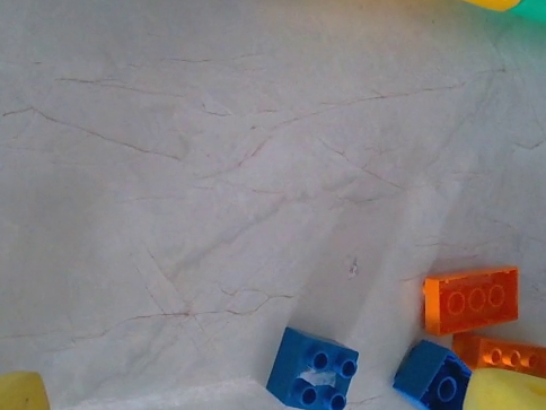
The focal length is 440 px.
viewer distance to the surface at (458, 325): 247 millimetres
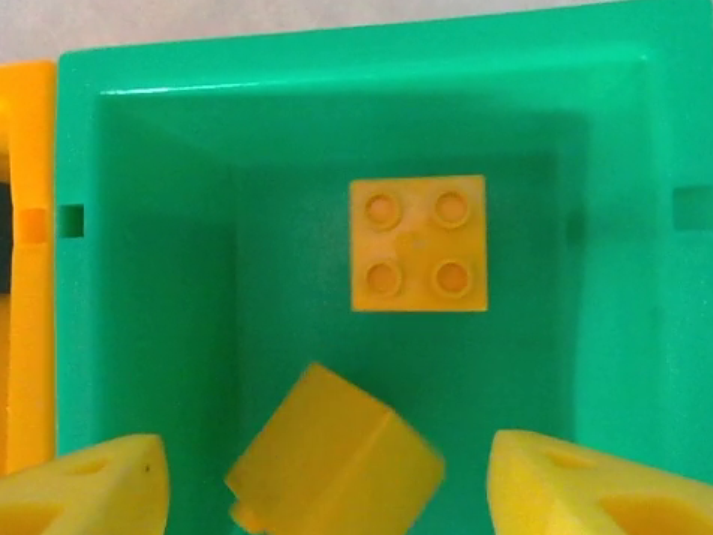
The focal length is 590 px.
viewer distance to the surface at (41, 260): 115 millimetres
